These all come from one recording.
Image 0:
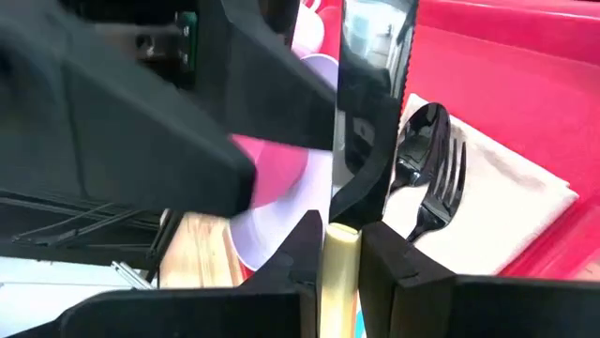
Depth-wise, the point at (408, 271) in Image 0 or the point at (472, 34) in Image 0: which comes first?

The point at (408, 271) in Image 0

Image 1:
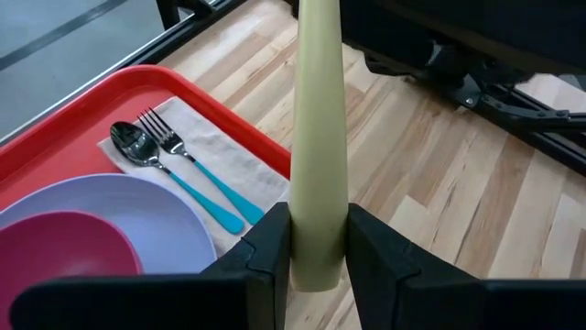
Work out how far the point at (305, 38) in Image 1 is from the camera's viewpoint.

About 89 millimetres

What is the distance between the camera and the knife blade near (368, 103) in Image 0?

About 76 millimetres

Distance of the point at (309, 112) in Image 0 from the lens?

About 86 millimetres

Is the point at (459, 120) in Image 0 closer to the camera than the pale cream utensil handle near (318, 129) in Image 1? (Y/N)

N

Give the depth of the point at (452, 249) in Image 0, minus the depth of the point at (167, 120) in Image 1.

-207 millimetres

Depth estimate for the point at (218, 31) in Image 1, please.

About 495 millimetres

